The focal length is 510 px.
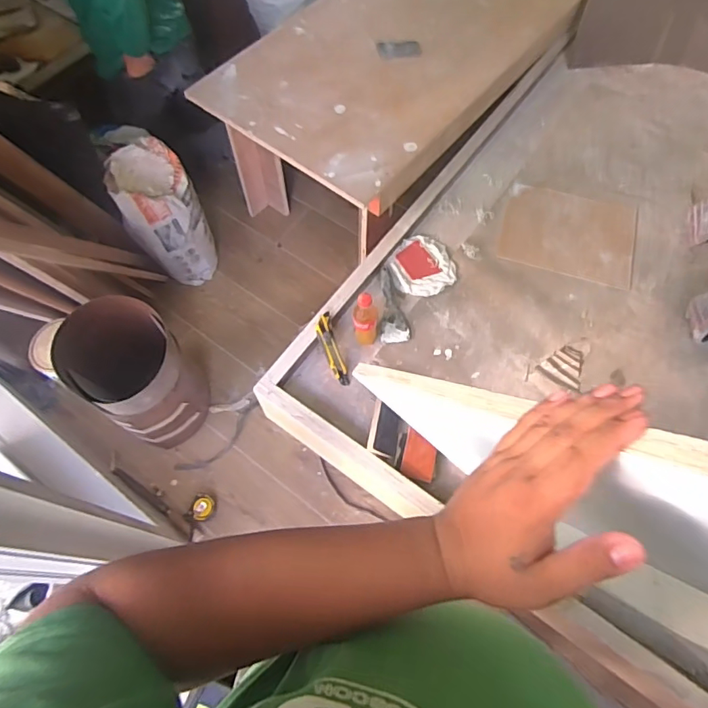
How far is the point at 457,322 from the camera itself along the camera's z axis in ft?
4.091

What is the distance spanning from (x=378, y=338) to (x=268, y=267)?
27.04 inches

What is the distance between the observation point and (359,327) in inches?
43.82

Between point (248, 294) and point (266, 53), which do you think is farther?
point (248, 294)

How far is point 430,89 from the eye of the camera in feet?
4.298

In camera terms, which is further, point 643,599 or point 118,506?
point 118,506

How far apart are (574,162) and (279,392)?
1.082 metres

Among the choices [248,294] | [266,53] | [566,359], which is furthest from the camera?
[248,294]

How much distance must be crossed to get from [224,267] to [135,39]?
2.274ft

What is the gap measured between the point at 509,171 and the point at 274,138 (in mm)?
678

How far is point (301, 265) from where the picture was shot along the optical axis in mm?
1736

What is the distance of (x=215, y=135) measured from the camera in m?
1.728

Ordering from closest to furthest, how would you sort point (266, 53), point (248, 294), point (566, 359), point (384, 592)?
point (384, 592) < point (566, 359) < point (266, 53) < point (248, 294)

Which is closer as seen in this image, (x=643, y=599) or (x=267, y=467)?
(x=643, y=599)

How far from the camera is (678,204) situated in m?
1.388

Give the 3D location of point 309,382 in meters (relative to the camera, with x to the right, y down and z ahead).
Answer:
(-0.102, 0.062, 1.188)

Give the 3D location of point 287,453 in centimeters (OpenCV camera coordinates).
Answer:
(-18.6, 27.8, 147.8)

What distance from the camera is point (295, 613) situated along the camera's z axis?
34.6 centimetres

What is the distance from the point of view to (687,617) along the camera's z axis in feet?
3.218

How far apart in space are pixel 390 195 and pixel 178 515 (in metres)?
1.015

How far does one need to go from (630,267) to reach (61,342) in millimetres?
1399

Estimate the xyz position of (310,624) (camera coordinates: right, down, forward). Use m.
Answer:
(-0.028, 0.174, 0.346)

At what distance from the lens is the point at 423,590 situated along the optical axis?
1.127 feet
